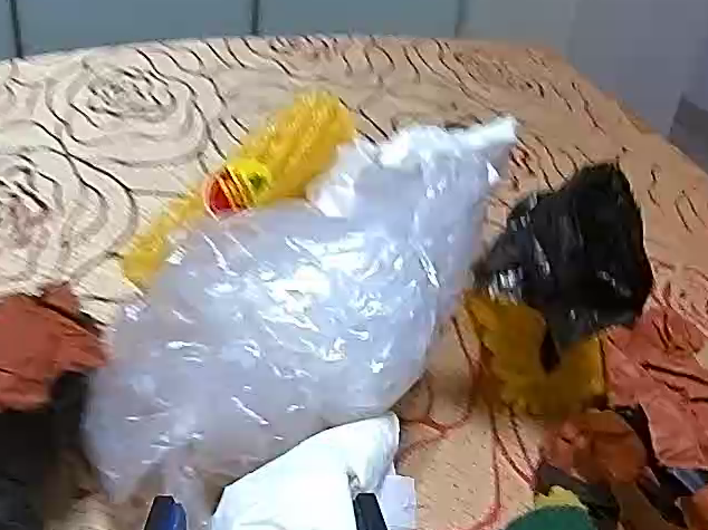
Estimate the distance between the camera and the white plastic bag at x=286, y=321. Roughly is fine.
Around 14 centimetres.
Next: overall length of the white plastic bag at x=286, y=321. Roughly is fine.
Around 12 centimetres.
